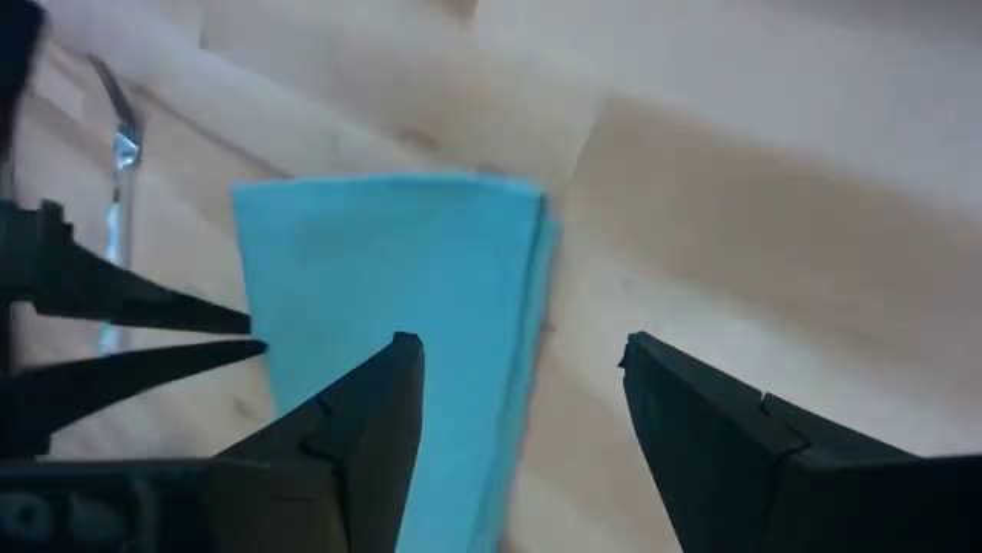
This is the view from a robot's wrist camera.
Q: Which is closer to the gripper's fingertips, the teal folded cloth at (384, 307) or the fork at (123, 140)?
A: The teal folded cloth.
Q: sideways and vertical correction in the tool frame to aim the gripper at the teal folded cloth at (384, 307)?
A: Left: 2.0 inches, down: 1.0 inches.
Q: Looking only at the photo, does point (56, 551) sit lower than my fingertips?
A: Yes.
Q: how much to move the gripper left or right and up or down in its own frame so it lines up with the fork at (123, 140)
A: Left: 9.6 inches, up: 1.0 inches.
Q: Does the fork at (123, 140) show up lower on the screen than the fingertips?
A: No.
